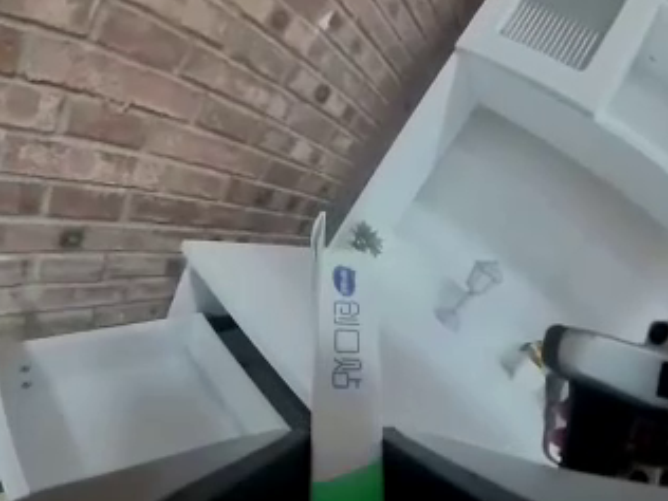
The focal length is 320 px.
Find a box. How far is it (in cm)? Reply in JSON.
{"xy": [343, 370], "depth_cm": 10.4}
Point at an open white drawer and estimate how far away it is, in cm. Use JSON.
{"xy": [110, 383], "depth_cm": 37.9}
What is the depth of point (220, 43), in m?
0.37
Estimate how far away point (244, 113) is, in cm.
48.3
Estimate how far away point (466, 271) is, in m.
0.81
